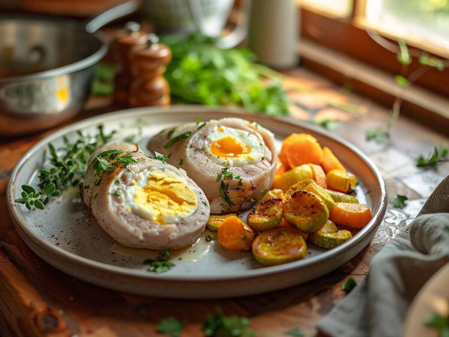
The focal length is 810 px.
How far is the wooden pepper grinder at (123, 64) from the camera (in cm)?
86.8
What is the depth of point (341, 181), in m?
0.671
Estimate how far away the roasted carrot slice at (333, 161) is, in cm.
69.6
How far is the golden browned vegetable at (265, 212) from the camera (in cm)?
61.4
